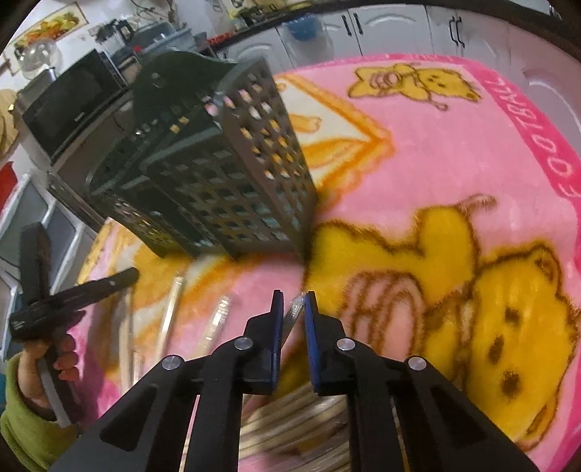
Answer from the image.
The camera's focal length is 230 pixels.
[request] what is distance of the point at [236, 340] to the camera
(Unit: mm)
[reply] 81
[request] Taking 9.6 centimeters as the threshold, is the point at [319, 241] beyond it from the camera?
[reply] Yes.
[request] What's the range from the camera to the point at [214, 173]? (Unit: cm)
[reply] 11
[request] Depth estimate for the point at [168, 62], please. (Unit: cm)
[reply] 12
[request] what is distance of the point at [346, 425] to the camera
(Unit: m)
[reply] 0.09
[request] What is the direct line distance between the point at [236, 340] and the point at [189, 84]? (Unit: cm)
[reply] 17
